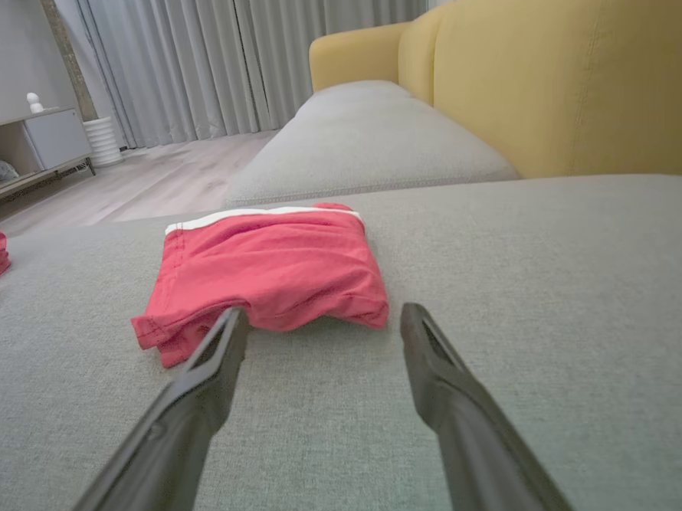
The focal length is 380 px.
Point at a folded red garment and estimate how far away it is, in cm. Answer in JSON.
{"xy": [265, 269], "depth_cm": 23.9}
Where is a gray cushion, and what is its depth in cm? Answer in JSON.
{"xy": [593, 325], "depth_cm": 22.1}
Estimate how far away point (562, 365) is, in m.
0.20
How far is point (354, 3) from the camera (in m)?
3.17
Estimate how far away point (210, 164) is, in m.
2.71
